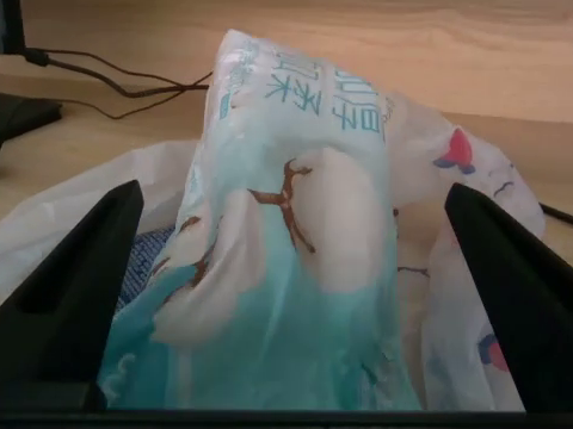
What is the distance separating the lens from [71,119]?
497 mm

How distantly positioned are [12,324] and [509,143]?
17.56 inches

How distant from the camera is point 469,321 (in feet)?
0.552

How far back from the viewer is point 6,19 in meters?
0.292

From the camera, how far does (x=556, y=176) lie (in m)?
0.363

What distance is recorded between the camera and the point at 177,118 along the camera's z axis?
1.581 feet

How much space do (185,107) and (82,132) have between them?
0.132 metres

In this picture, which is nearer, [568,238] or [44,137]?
[568,238]

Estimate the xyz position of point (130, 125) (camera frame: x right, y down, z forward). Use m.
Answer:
(-0.197, -0.112, 0.478)

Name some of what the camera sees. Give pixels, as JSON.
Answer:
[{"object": "pack", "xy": [295, 238]}]

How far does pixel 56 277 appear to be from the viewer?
0.083 meters

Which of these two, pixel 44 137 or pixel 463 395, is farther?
pixel 44 137

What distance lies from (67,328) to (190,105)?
0.469 metres

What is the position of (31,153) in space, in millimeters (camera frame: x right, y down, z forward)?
(-296, -71, 432)

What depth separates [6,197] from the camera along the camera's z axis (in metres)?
0.359

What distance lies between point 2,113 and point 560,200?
0.633m

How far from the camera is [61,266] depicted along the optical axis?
0.084m
